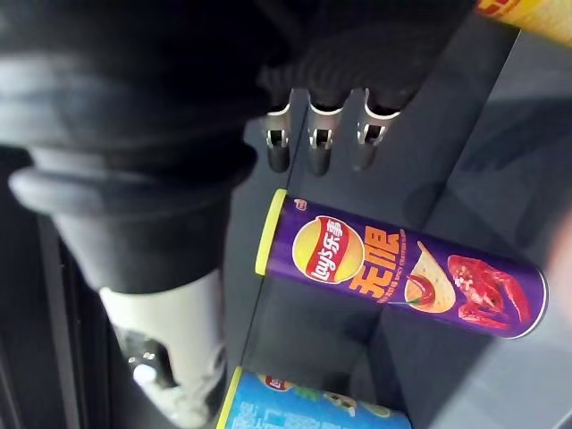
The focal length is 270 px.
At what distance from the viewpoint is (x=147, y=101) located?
4.1 centimetres

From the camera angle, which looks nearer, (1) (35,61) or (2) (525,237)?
(1) (35,61)

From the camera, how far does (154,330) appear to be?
2.60 inches

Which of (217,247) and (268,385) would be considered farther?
(268,385)

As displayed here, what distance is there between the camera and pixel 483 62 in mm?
319

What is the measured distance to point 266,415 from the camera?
0.250 meters

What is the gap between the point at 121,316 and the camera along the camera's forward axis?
0.213 feet

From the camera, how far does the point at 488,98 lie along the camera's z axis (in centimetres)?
32.3

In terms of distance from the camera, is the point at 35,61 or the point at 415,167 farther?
the point at 415,167

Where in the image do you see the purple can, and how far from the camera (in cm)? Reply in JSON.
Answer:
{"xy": [402, 277], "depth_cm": 17.0}

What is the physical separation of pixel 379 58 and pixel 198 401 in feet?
0.347

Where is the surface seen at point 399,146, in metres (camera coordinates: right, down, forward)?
(0.163, -0.108, 0.365)

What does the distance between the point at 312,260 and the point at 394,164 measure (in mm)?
268

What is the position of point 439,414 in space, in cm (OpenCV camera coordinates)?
(14.8, 17.3, 24.6)

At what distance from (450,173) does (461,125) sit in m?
0.061

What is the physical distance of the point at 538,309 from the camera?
0.174 meters

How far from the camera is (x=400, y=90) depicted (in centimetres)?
8.1

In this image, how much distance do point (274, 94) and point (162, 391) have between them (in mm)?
84
